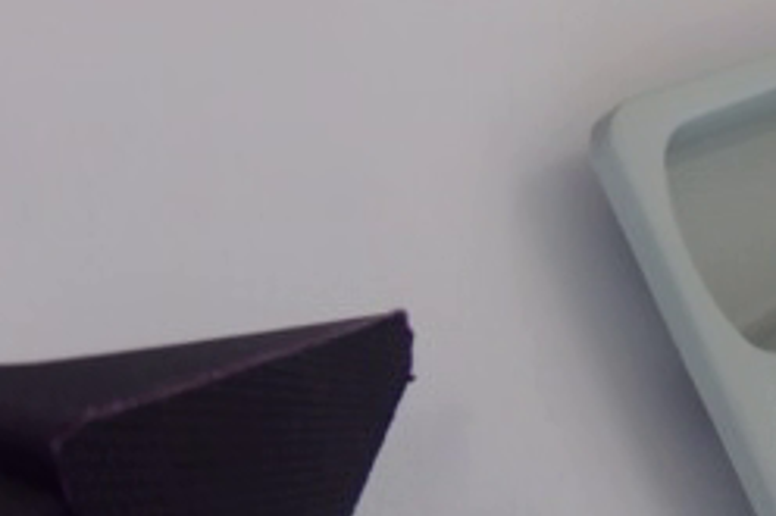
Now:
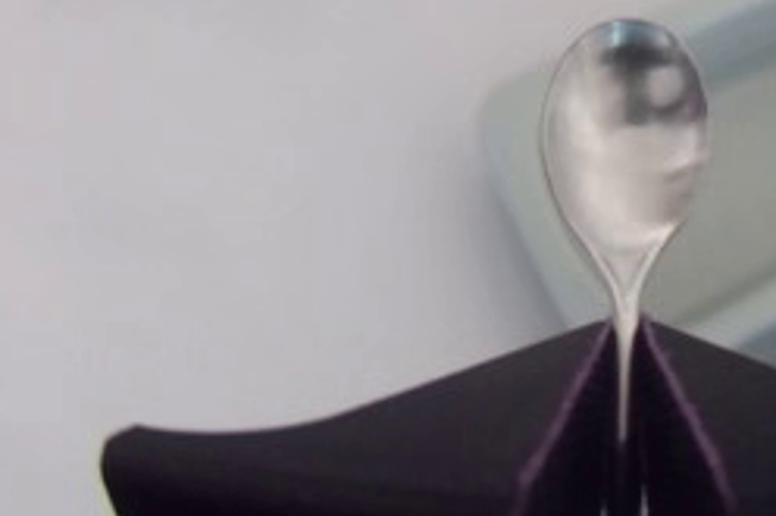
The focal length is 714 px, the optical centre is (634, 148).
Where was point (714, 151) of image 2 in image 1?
[758, 184]
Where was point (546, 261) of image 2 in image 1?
[682, 274]
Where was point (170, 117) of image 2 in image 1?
[209, 40]
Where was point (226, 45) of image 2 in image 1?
out of view
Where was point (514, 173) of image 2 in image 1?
[656, 186]
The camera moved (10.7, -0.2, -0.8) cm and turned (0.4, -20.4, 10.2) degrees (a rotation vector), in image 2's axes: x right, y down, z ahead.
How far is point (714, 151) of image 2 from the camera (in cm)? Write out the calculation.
In image 1: (758, 184)
Lens distortion: small
Corrected for the turn = (758, 184) rotated by (-0.4, 20.4, -10.2) degrees = (1055, 144)
Disparity in x = 1055 − 714 = 341 px
Pixels from centre = 1055 − 634 = 421 px
Depth = (focal length × move right − pixels from centre × move ahead) / disparity = (714 × 10.7 − 421 × (-0.8)) / 341 = (7639.8 − (-336.8)) / 341 = 7976.6 / 341 = 23.4 cm
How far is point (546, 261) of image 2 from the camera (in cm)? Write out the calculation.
In image 1: (682, 274)
Lens distortion: small
Corrected for the turn = (682, 274) rotated by (-0.4, 20.4, -10.2) degrees = (980, 256)
Disparity in x = 980 − 546 = 434 px
Pixels from centre = 980 − 634 = 346 px
Depth = (focal length × move right − pixels from centre × move ahead) / disparity = (714 × 10.7 − 346 × (-0.8)) / 434 = (7639.8 − (-276.8)) / 434 = 7916.6 / 434 = 18.2 cm
